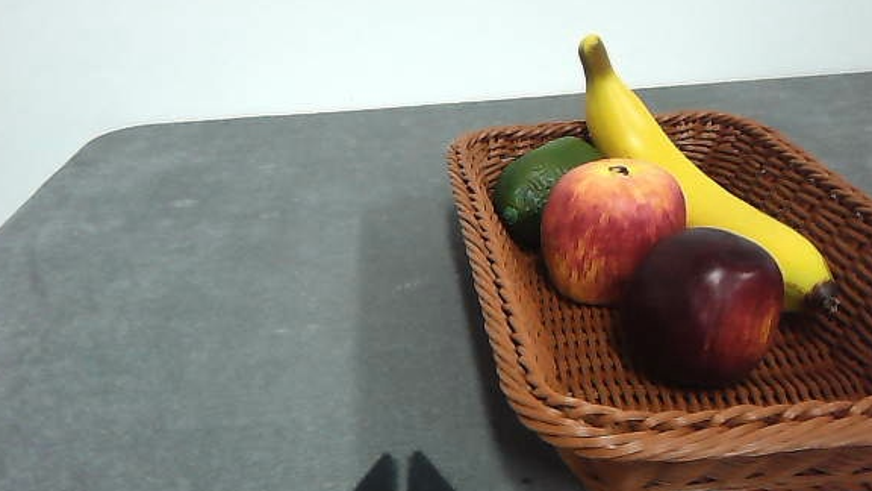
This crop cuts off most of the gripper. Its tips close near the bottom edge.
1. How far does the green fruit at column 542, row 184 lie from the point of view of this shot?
387 mm.
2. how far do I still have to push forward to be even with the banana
265 mm.
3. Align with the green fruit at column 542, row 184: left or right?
Right.
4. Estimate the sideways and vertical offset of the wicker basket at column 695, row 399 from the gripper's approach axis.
Right 123 mm, then down 68 mm.
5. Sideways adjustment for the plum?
Right 117 mm.
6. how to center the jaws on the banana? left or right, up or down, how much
Right 155 mm, then up 2 mm.
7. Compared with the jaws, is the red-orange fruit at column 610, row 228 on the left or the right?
Right.
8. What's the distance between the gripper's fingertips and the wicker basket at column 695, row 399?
210 mm.
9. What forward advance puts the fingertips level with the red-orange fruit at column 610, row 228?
214 mm.
